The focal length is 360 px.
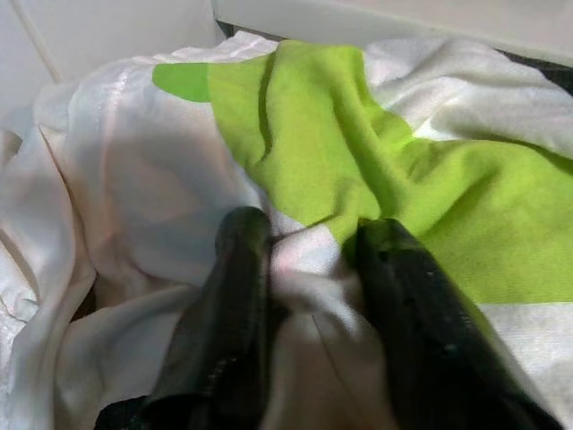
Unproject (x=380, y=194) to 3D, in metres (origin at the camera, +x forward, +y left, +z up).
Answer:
(0.102, -0.027, 0.004)

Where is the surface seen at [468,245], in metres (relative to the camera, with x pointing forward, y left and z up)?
(0.089, -0.046, -0.009)

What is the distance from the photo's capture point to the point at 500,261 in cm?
8.5

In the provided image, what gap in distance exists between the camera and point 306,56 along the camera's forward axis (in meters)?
0.122

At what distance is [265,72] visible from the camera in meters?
0.128

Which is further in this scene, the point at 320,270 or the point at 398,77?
the point at 398,77

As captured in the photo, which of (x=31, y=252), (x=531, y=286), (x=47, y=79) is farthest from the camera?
(x=47, y=79)

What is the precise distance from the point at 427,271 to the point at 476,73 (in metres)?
0.086

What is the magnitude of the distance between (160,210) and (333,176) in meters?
0.053

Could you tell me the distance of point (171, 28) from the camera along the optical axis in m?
0.288

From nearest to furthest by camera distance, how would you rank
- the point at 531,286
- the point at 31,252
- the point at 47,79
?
the point at 531,286, the point at 31,252, the point at 47,79

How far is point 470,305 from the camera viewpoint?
65mm

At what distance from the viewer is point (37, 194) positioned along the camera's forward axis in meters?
0.117

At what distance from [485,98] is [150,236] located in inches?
4.60

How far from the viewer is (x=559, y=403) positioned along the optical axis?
69 mm

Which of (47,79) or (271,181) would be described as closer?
(271,181)

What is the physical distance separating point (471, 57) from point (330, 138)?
6.0cm

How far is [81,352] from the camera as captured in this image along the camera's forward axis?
9.7 cm

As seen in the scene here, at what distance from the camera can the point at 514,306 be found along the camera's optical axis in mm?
80

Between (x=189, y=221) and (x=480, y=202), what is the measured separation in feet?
0.266

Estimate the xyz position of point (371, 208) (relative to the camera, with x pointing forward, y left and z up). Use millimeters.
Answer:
(100, -24, 0)

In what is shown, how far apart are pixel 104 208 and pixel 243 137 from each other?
51 mm

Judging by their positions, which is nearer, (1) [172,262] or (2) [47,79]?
(1) [172,262]
